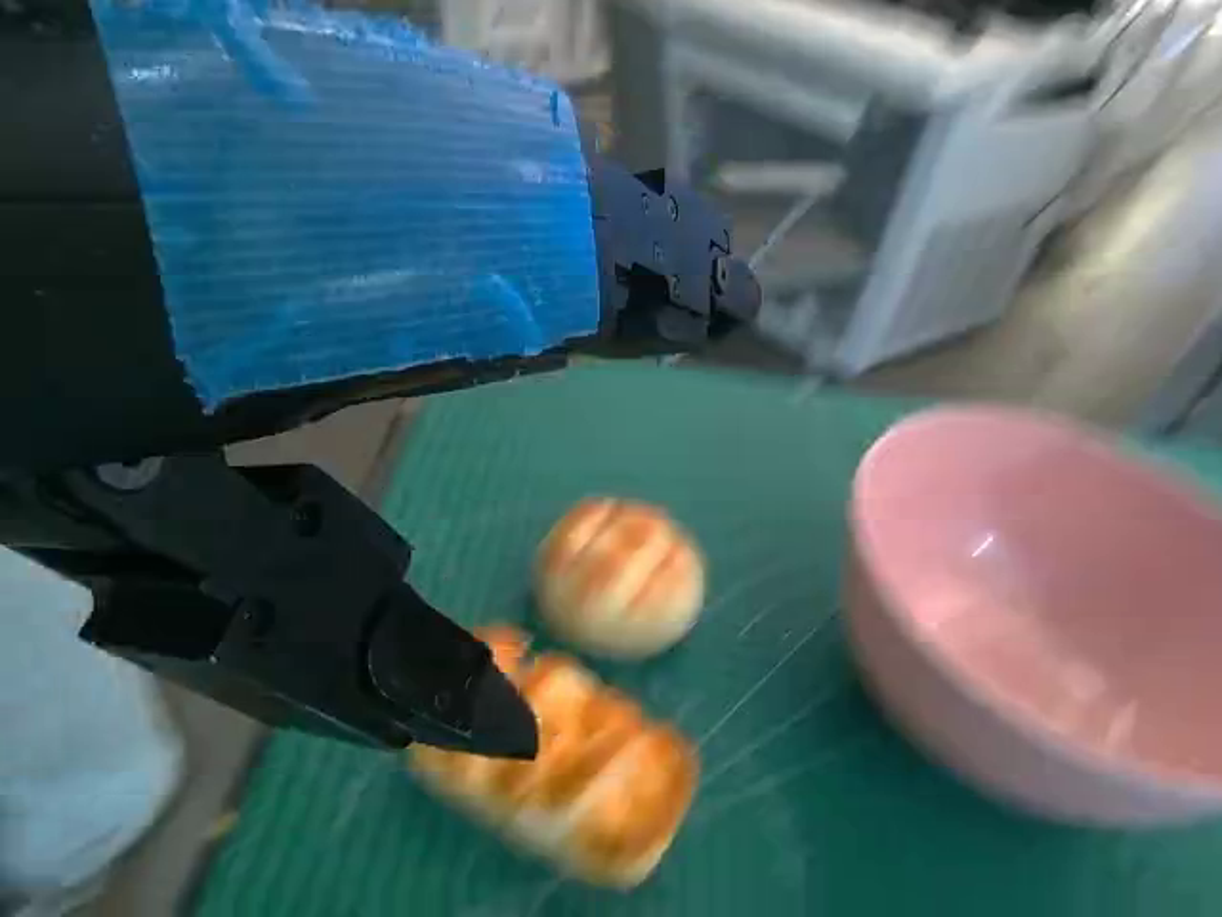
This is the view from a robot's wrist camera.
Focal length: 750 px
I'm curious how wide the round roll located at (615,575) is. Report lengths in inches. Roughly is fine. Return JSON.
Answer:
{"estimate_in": 3}
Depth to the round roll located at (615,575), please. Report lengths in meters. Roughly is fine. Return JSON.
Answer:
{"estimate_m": 0.32}
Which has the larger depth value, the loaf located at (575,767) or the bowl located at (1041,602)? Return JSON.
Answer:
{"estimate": "bowl"}
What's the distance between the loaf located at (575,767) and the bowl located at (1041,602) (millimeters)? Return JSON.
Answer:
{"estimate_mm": 274}
